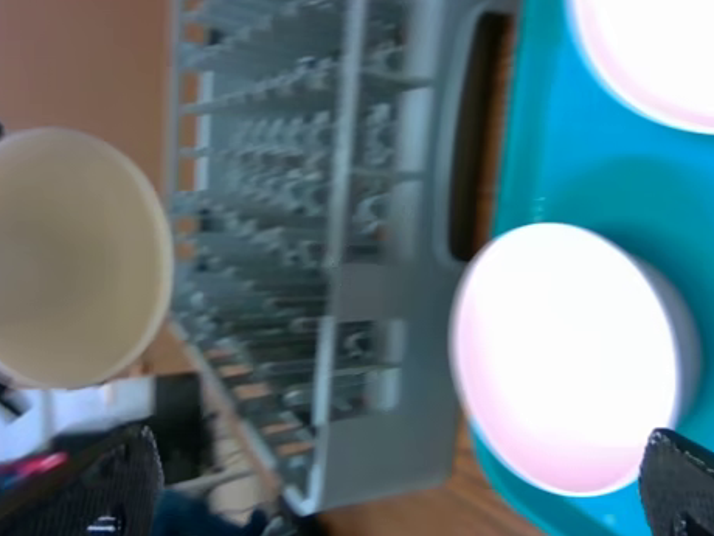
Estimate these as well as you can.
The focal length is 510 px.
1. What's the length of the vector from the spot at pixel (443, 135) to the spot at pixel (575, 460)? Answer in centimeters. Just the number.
19
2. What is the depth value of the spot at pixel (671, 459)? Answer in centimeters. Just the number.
8
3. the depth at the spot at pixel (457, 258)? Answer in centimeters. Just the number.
32
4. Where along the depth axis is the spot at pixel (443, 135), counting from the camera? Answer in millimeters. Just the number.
293
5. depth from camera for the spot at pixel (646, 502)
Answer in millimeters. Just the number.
90
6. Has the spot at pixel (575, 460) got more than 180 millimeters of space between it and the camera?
Yep
